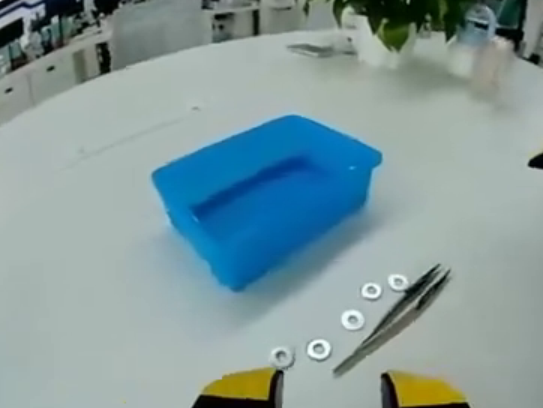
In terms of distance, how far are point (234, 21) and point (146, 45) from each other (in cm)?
268.3

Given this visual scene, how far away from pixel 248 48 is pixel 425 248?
2.652ft

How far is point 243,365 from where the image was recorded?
188 mm

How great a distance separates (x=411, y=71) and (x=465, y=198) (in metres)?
0.511

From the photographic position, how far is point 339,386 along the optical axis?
0.558 feet

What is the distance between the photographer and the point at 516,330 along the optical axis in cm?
17.3

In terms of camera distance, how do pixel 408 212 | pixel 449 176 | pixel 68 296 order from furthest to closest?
1. pixel 449 176
2. pixel 408 212
3. pixel 68 296

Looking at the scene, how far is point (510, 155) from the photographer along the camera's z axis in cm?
36.6

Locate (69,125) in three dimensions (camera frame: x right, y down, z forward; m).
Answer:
(-0.424, -0.161, 0.544)

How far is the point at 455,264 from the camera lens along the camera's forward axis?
0.232 m

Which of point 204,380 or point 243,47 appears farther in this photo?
point 243,47

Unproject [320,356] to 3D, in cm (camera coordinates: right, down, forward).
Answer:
(2.8, 9.9, 18.7)

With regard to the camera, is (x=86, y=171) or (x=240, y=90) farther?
(x=240, y=90)

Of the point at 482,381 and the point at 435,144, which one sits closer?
the point at 482,381

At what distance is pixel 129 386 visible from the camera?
17.7cm

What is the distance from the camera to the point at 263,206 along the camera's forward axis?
0.301 metres

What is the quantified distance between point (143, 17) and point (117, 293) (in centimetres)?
158.4

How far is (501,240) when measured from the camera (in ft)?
0.804

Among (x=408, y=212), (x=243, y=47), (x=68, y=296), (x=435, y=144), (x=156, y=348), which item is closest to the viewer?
(x=156, y=348)

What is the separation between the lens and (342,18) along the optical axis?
27.30 inches

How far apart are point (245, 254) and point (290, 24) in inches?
128.33

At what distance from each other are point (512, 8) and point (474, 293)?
1.853 m

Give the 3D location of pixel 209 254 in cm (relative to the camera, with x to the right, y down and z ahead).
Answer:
(-4.5, 3.5, 22.2)
